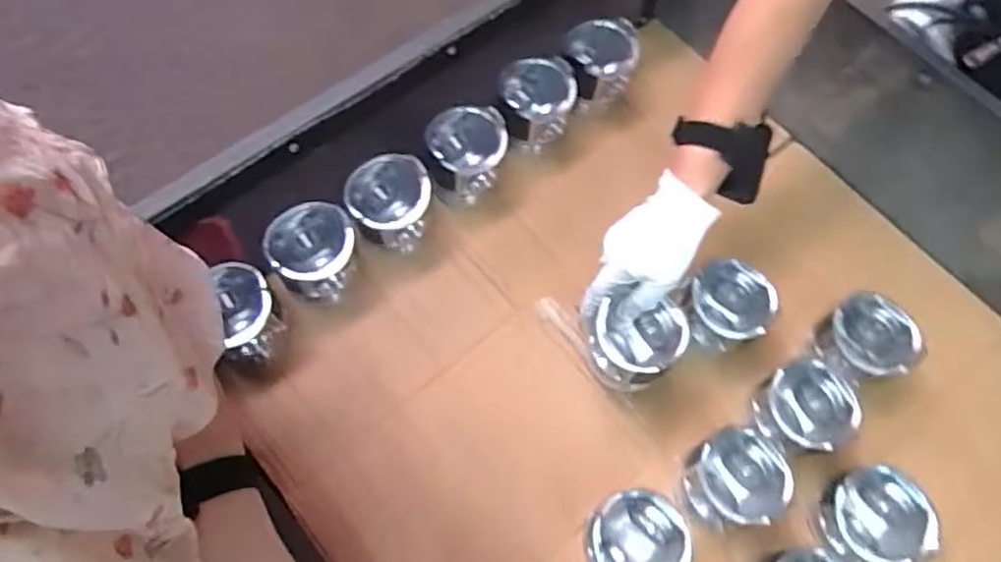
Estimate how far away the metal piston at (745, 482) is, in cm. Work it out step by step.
Edges: (682, 479), (793, 479)
Real size ≈ 10.2 cm
Size in the image = 793 - 682 = 111 px
Focal length ≈ 700 px
Distance from the camera = focal length × real size / size in the image = 700 × 10.2 / 111 = 64.3 cm
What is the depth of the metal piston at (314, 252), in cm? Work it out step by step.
Edges: (310, 201), (310, 301)
Real size ≈ 10.1 cm
Size in the image = 301 - 201 = 100 px
Distance from the camera = focal length × real size / size in the image = 700 × 10.1 / 100 = 70.7 cm
